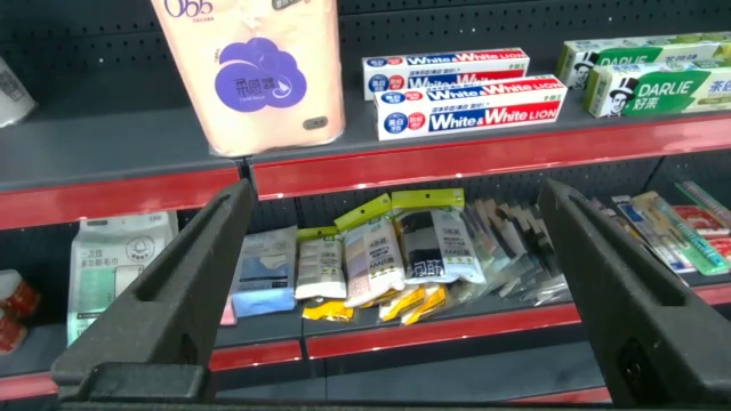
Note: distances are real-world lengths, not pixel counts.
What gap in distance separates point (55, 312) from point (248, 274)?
40.6cm

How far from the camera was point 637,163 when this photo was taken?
888 millimetres

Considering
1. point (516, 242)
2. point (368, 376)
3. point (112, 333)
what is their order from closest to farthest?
point (112, 333) → point (516, 242) → point (368, 376)

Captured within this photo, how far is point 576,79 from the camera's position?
19.25 inches

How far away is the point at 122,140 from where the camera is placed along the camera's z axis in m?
0.453

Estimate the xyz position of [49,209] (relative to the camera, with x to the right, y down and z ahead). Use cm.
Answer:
(-33.6, 0.3, 41.2)

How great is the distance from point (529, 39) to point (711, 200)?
713mm

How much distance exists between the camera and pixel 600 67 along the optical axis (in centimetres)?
42.9

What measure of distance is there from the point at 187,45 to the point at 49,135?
274mm

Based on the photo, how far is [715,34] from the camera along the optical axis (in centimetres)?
49.9

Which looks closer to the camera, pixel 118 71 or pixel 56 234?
pixel 118 71

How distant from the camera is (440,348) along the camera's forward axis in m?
0.993

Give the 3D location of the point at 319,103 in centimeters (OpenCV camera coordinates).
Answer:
(-4.1, -10.5, 38.5)

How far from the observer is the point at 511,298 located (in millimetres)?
718

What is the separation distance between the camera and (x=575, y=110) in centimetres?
45.4

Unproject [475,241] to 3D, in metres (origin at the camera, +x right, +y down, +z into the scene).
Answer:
(0.231, 0.069, 0.747)

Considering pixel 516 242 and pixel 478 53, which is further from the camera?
pixel 516 242

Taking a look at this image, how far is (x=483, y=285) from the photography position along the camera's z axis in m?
0.677

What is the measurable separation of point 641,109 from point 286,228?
650 mm

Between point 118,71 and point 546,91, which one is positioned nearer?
point 546,91

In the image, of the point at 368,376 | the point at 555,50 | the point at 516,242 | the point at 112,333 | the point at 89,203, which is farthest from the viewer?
the point at 368,376

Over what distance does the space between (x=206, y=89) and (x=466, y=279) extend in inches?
20.26

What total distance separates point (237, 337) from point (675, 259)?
3.041 ft
